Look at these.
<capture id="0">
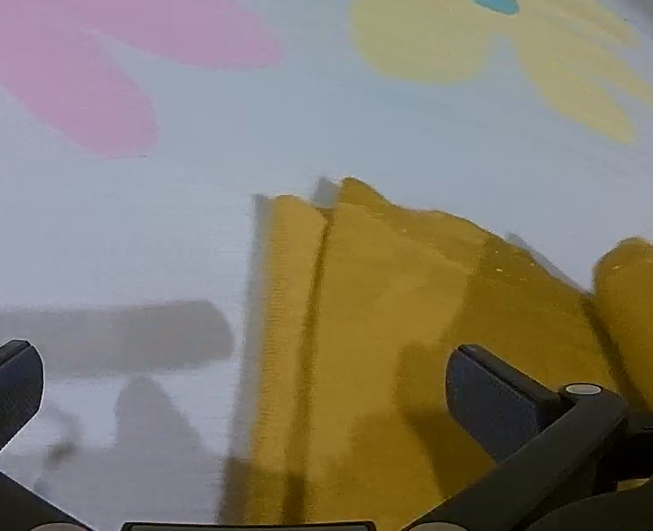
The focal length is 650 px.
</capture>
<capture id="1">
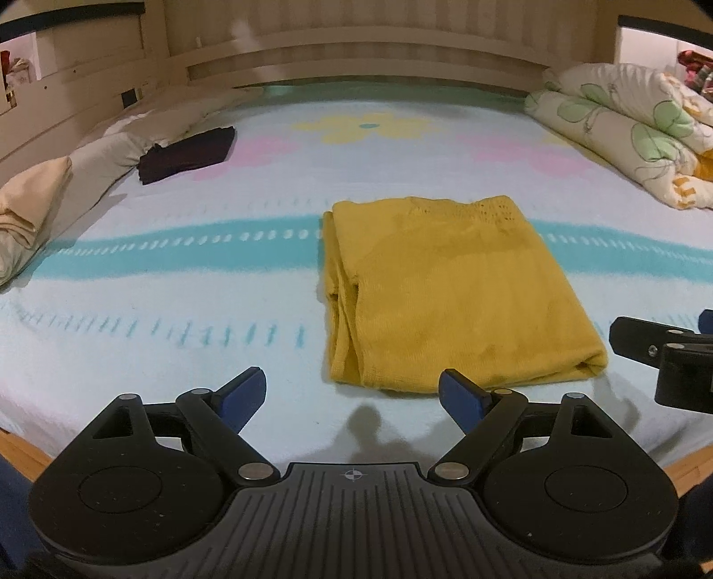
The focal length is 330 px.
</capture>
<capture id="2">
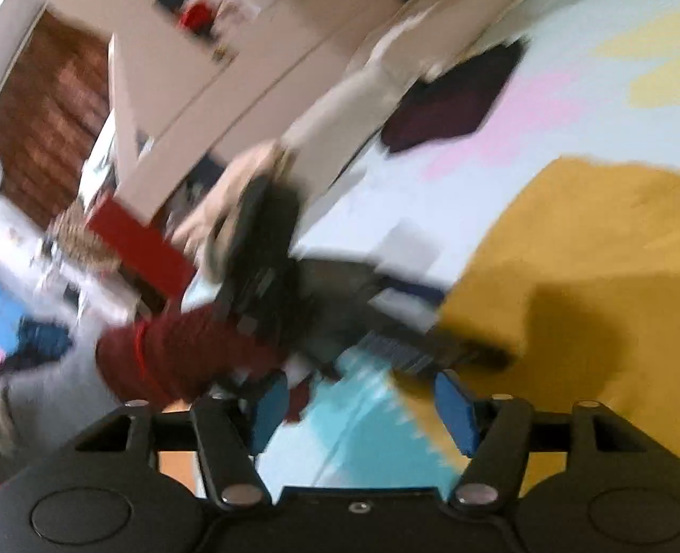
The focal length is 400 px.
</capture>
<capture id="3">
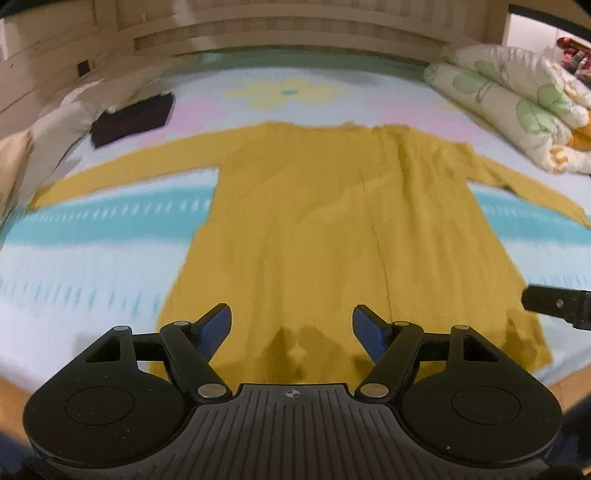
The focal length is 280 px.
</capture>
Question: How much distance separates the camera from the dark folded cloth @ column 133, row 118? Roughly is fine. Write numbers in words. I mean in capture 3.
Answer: fifty centimetres

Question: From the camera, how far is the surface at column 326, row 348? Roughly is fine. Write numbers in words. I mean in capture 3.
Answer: twenty centimetres

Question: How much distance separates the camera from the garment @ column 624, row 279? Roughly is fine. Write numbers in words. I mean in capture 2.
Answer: twenty centimetres

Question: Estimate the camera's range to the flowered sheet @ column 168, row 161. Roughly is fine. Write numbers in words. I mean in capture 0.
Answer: twenty-three centimetres

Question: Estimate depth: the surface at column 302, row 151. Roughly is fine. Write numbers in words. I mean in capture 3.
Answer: thirty-nine centimetres

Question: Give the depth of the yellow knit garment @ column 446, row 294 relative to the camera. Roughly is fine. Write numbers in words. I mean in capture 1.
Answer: twenty-one centimetres

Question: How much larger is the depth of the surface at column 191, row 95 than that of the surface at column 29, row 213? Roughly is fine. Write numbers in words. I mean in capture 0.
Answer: five centimetres

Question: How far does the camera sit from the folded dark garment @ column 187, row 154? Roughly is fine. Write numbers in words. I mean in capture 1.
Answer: fifty-six centimetres

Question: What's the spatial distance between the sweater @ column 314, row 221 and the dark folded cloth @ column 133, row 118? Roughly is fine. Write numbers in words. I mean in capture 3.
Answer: fifty-two centimetres

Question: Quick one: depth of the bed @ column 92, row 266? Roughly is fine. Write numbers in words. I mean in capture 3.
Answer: twenty-four centimetres

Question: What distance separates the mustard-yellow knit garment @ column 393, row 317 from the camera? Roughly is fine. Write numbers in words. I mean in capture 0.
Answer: twenty-two centimetres

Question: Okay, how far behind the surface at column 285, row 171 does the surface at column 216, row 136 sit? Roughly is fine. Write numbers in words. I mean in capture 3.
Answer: eight centimetres

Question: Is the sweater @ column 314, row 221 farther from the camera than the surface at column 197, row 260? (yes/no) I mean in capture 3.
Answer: yes

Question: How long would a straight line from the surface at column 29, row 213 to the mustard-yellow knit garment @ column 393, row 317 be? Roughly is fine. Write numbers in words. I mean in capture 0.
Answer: thirteen centimetres

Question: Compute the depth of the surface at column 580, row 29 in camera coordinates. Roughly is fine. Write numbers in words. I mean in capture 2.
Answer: forty-four centimetres

